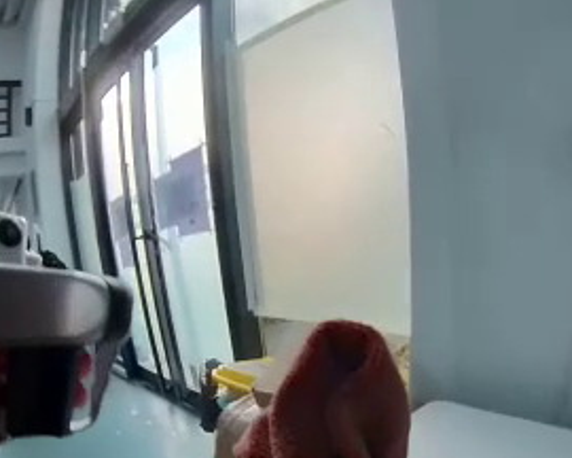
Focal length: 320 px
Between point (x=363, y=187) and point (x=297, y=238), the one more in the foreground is point (x=363, y=187).
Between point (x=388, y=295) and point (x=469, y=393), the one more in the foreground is point (x=469, y=393).
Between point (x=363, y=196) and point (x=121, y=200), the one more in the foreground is point (x=363, y=196).
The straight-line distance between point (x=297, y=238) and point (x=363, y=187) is 32.7 centimetres.
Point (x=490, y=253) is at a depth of 54.0 centimetres.
